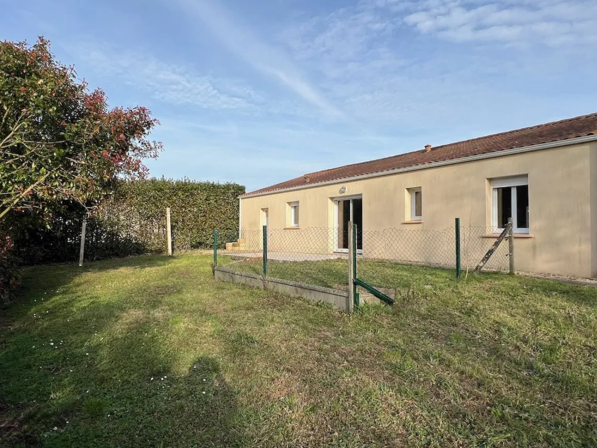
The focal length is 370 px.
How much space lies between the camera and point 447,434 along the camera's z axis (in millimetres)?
2371

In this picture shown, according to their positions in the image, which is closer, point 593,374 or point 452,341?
point 593,374

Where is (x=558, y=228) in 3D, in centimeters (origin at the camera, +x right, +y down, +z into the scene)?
(526, 9, 755)

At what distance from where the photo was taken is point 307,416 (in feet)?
8.57

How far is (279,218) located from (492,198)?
8601 mm

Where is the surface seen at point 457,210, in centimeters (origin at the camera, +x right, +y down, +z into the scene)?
(396, -33, 932)

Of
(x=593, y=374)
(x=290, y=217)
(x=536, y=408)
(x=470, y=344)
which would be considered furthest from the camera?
(x=290, y=217)

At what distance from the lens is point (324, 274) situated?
293 inches

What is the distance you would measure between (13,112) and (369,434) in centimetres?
561

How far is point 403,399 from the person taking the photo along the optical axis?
2.78 meters

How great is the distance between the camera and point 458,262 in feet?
21.0

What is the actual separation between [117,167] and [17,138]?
144cm

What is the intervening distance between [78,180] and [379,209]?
8211 mm

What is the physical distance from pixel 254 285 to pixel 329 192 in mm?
6684

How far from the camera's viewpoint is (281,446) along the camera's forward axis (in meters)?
2.32

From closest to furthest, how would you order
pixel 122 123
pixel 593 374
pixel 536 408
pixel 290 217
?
pixel 536 408, pixel 593 374, pixel 122 123, pixel 290 217

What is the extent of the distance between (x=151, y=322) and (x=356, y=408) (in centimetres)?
317

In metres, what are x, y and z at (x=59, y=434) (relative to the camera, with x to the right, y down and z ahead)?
(-1.57, 1.38, 2.44)

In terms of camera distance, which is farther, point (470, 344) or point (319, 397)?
point (470, 344)

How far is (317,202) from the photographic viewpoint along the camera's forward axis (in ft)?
44.5

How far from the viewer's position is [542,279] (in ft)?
21.9

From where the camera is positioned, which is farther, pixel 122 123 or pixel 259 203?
pixel 259 203

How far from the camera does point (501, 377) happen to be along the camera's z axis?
3102mm
